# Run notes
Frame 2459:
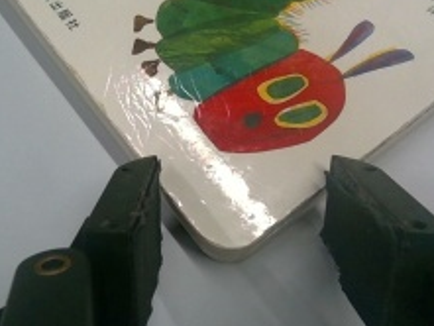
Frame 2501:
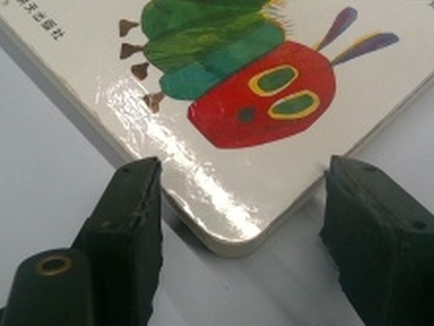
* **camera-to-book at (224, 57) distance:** 11.3 centimetres
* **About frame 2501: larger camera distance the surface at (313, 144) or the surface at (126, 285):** The surface at (313, 144)
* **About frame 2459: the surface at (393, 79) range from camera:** 12.4 centimetres
